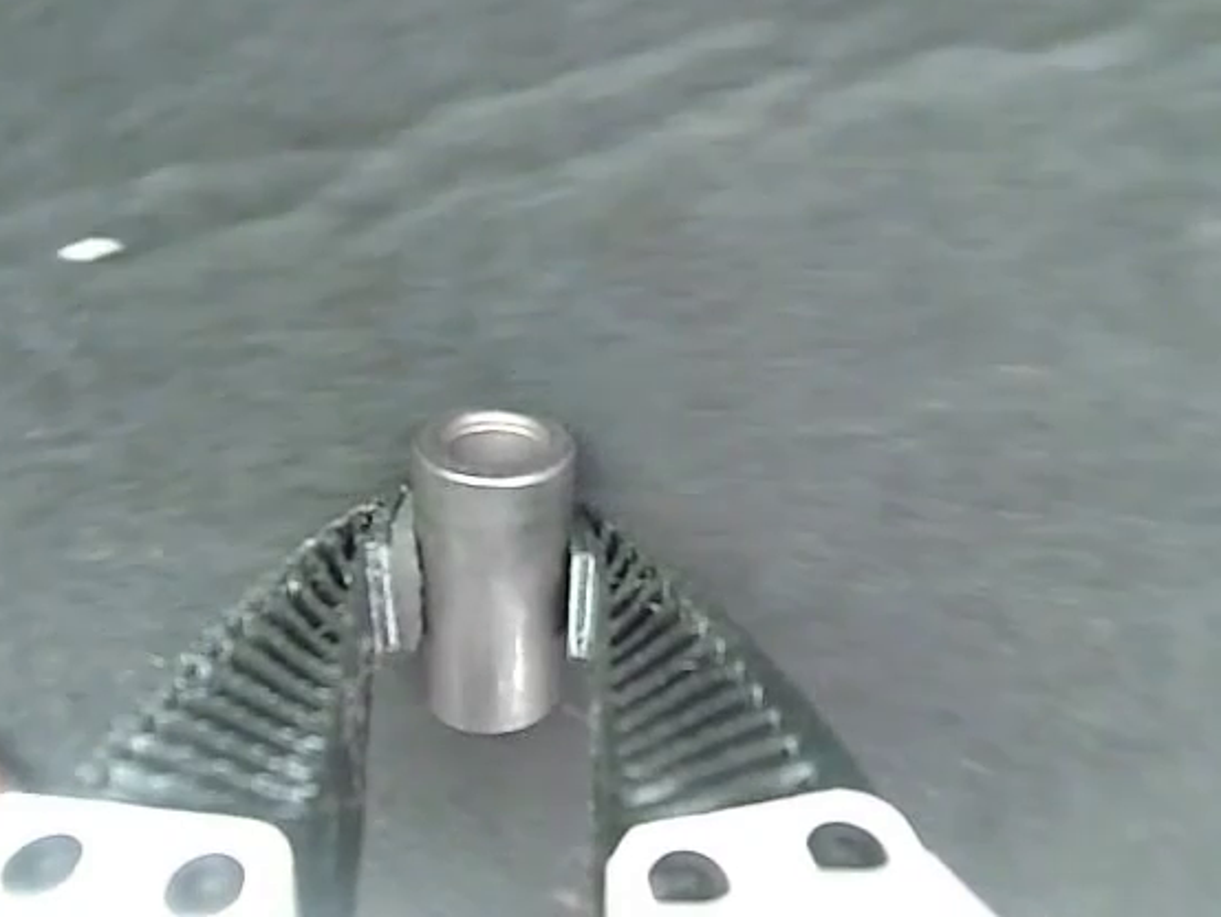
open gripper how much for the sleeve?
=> Best guess: 0.6 in.
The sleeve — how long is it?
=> I make the sleeve about 1.6 in.
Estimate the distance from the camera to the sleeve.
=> Roughly 4.4 in from the viewpoint.
